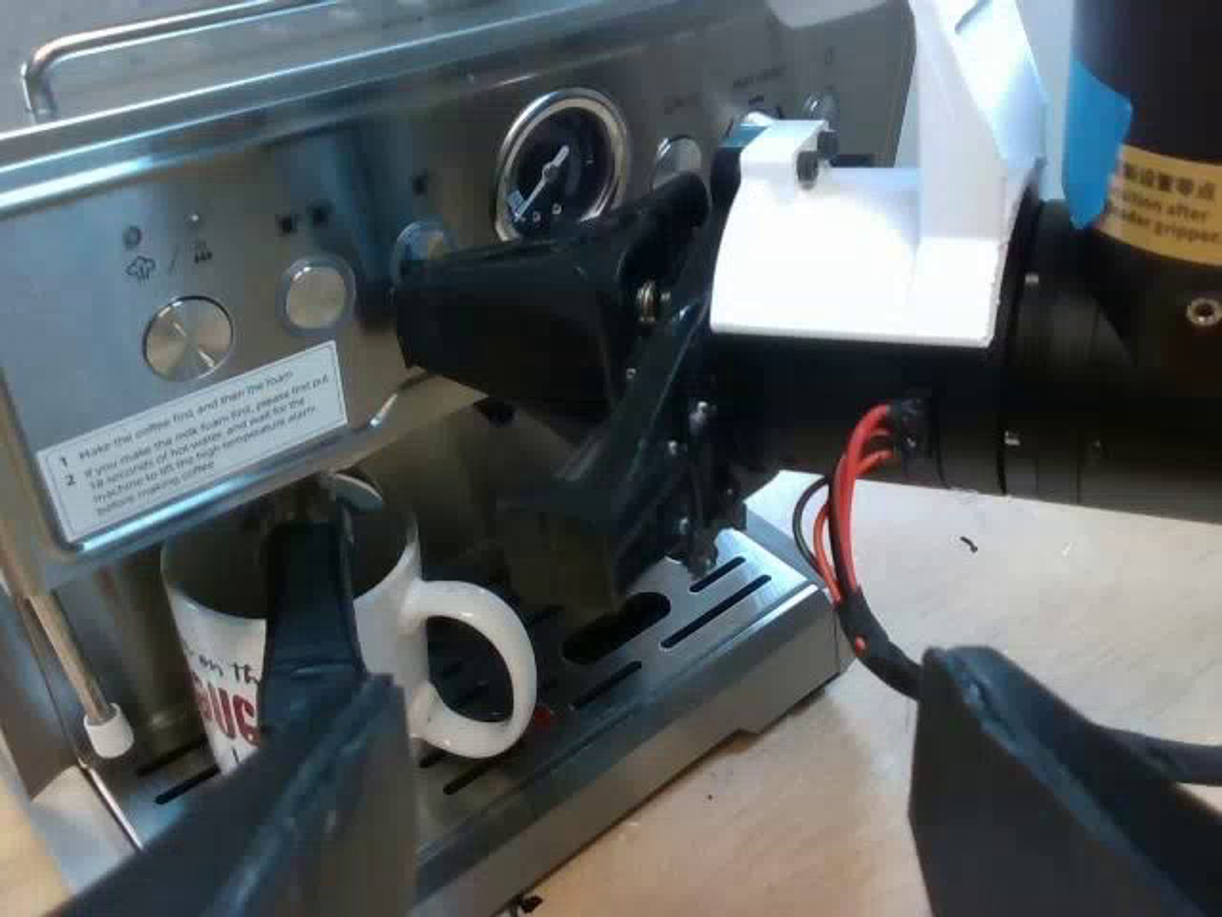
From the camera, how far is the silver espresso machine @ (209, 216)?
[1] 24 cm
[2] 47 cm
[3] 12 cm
1

